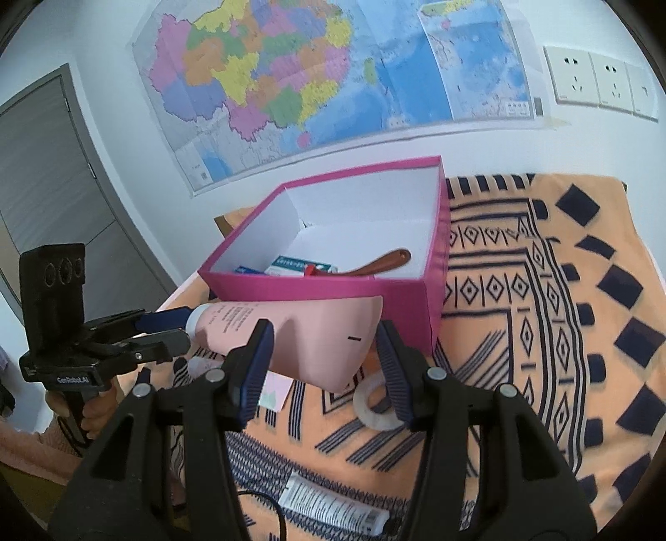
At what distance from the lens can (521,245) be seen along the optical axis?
26.0cm

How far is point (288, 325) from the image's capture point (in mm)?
131

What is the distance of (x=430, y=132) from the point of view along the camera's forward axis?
0.330 m

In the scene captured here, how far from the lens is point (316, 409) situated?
0.217m

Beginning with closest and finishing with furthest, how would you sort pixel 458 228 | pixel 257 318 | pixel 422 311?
pixel 257 318
pixel 422 311
pixel 458 228

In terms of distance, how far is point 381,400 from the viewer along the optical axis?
7.97 inches

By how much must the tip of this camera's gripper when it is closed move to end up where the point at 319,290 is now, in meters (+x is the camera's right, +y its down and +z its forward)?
(-0.004, -0.012, 0.086)

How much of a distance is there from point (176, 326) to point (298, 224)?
1.121 feet

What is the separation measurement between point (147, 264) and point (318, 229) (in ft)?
4.138

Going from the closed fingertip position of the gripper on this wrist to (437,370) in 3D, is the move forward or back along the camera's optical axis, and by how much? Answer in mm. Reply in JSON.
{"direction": "back", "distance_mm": 55}

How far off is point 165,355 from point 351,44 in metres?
0.447

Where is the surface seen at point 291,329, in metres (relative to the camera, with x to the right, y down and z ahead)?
(-0.016, 0.035, 0.129)

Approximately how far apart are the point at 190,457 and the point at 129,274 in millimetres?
1521

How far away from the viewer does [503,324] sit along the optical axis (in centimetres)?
20.3

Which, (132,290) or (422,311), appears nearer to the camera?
(422,311)

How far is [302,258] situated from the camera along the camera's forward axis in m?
0.431

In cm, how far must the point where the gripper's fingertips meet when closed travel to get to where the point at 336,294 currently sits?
8.2

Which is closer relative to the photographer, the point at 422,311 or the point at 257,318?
the point at 257,318

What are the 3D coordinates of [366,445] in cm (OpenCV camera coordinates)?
(3.7, 15.3, 17.1)

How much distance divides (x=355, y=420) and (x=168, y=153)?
2.876 ft

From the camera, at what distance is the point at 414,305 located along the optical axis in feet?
0.590

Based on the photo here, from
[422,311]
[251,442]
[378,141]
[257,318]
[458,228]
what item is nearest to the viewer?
[257,318]

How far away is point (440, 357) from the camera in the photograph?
21.2 centimetres

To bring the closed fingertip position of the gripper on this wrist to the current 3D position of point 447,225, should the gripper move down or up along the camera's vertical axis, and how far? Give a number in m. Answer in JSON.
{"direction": "up", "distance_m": 0.083}

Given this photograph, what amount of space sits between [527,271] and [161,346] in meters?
0.363

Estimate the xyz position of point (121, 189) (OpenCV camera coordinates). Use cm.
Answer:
(-111.8, -39.9, 105.8)

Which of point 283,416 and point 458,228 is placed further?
point 458,228
